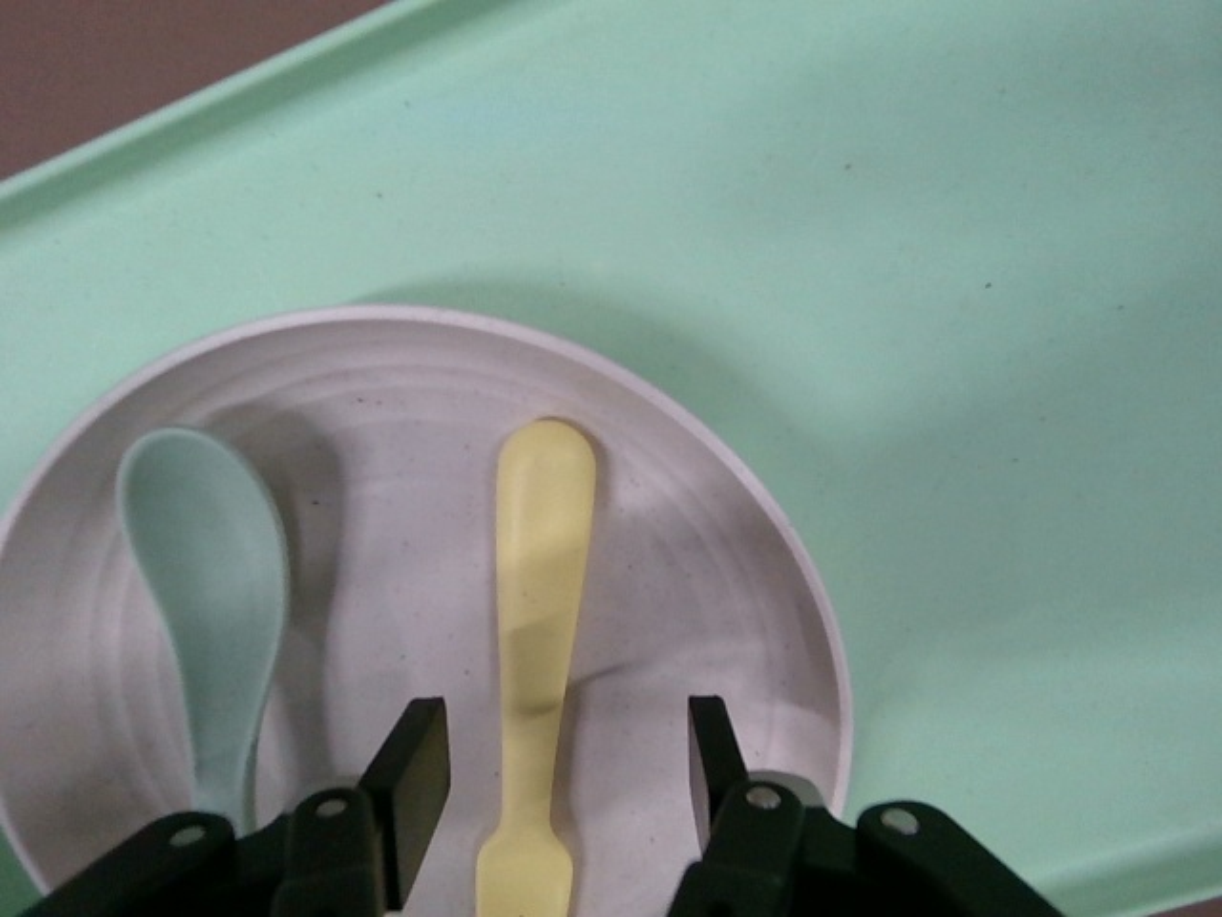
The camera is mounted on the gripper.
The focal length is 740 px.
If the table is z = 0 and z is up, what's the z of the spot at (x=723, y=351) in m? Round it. 0.00
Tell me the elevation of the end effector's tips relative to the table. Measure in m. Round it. 0.02
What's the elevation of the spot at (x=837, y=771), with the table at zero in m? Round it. 0.03
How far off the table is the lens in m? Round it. 0.17
